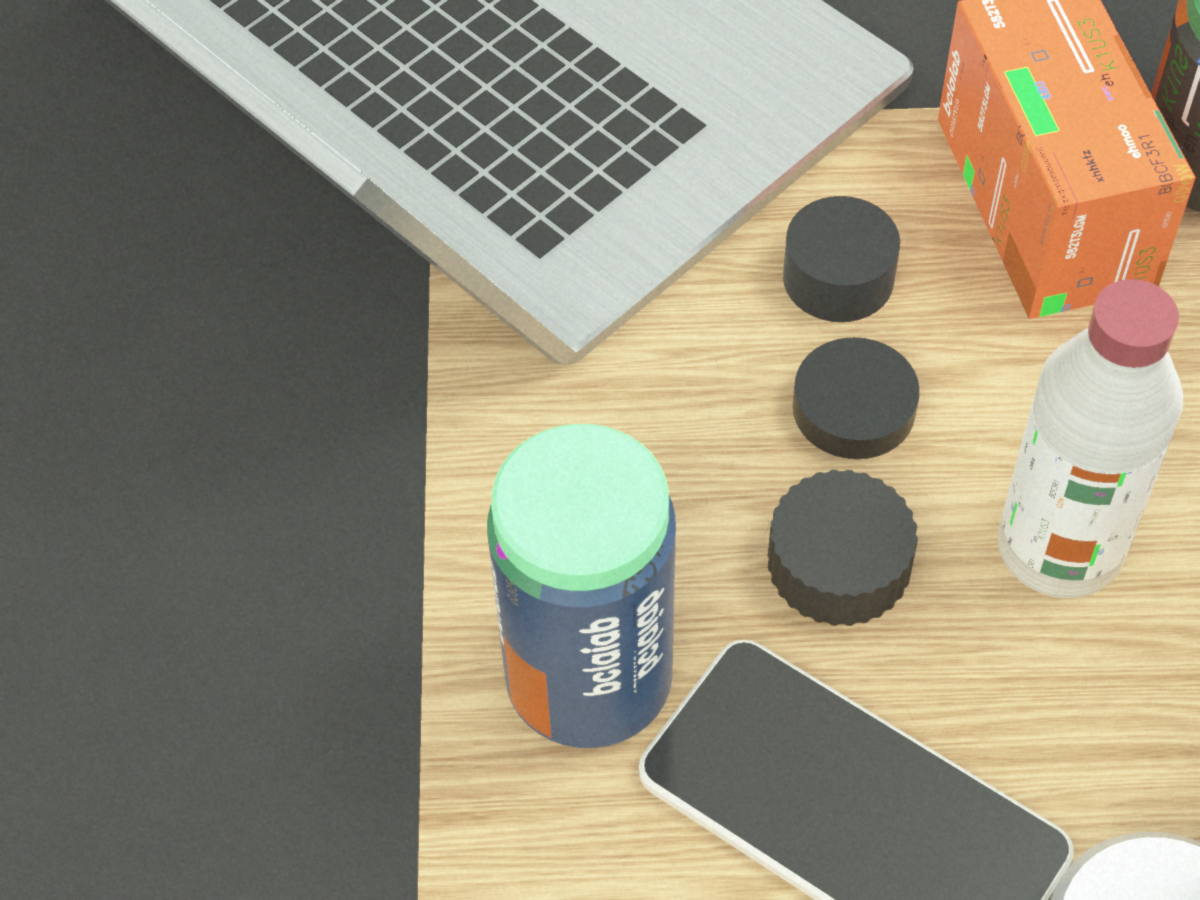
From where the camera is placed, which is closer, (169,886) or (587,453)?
(587,453)

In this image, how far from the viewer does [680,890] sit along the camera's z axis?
0.811 metres

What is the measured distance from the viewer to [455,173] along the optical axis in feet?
3.253

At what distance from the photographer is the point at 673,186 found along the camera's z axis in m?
0.986

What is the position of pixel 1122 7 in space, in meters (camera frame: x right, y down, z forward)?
(0.262, -0.222, 1.060)

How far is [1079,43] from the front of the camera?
3.075 feet

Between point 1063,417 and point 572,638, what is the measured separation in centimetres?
20.1

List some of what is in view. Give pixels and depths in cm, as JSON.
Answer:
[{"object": "cap", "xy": [855, 398], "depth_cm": 91.5}, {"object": "cylinder", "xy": [841, 258], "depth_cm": 94.2}]

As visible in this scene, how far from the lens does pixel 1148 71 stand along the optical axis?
1.036m

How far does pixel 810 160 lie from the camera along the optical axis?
3.273 ft

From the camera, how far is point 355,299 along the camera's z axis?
0.969 m

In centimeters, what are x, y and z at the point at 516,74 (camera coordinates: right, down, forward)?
(-4.0, -18.2, 102.5)

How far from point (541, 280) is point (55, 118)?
0.870 feet

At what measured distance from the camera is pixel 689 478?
0.913 metres

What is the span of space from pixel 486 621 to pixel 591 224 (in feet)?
0.673

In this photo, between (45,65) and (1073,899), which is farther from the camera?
(45,65)

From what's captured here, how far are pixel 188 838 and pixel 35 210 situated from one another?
335 mm

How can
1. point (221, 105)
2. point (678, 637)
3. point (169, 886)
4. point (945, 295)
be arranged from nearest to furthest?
point (169, 886) < point (678, 637) < point (945, 295) < point (221, 105)
